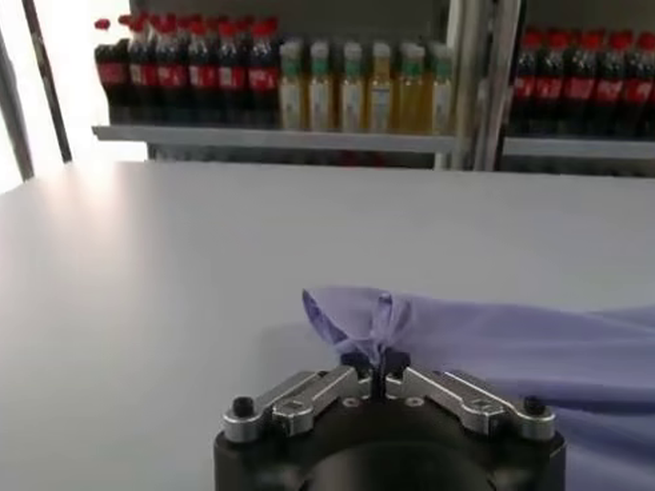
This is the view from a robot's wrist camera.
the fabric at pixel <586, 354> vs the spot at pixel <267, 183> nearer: fabric at pixel <586, 354>
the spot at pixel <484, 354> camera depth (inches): 10.6
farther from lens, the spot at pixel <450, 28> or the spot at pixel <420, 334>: spot at pixel <450, 28>
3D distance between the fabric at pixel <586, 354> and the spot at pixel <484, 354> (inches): 2.6
